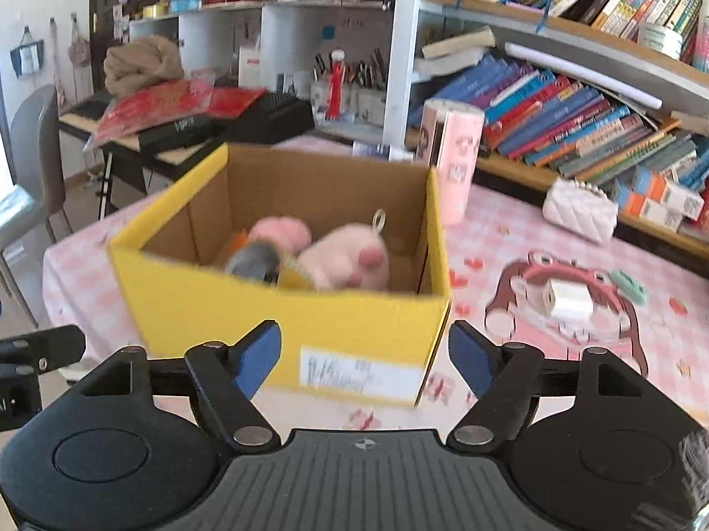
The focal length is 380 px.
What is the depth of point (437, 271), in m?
0.250
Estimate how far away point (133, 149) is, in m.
0.665
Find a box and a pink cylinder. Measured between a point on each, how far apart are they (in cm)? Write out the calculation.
Box: at (352, 342), depth ≈ 23.6 cm
Pink cylinder: at (450, 125), depth ≈ 43.5 cm
Difference across the image ≈ 23.4 cm
Depth difference = 43.5 - 23.6 = 19.9 cm
Straight-line distance = sqrt(difference across the image^2 + depth difference^2) = sqrt(23.4^2 + 19.9^2) = 30.7 cm
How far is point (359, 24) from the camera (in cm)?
91.9
